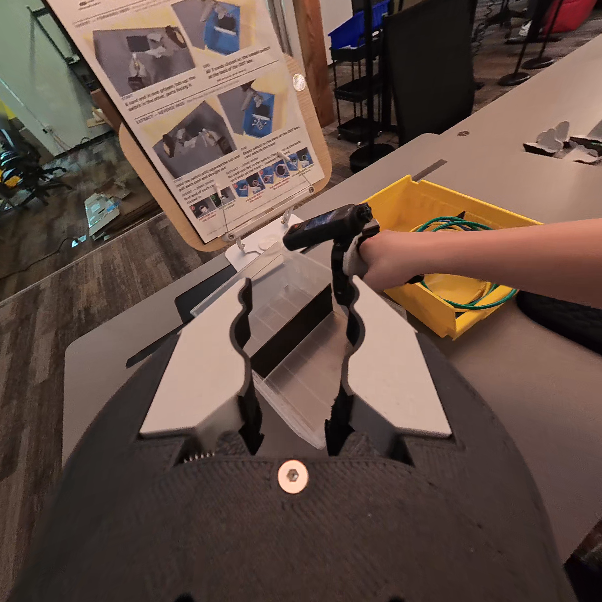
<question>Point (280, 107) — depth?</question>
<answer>The camera sees point (280, 107) at a depth of 0.46 m.</answer>
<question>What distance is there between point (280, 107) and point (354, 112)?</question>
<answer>The direct distance between point (280, 107) and point (354, 112) works out to 2.77 m.</answer>
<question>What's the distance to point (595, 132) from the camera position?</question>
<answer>The camera is separated from point (595, 132) by 0.65 m.</answer>
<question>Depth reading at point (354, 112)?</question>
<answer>The estimated depth of point (354, 112) from the camera is 2.63 m.</answer>
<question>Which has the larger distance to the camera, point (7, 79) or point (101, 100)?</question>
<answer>From the camera's viewpoint, the farther of point (7, 79) and point (101, 100) is point (7, 79).</answer>
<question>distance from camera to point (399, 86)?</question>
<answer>Seen from the camera, point (399, 86) lies at a depth of 0.87 m.</answer>
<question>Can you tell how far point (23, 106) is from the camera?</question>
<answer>The image puts point (23, 106) at a depth of 4.69 m.</answer>
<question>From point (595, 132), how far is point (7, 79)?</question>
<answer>The distance of point (595, 132) from point (7, 79) is about 7.77 m.</answer>
